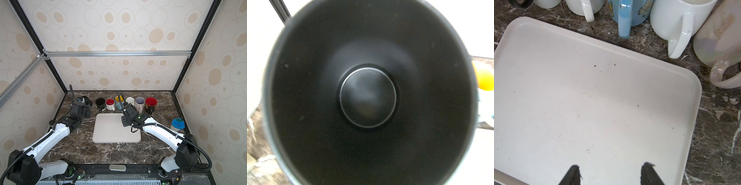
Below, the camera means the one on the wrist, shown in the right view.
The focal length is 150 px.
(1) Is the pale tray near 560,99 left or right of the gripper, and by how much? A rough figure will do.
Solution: 0.09 meters to the left
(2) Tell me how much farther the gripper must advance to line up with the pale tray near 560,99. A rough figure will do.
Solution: ~0.17 meters
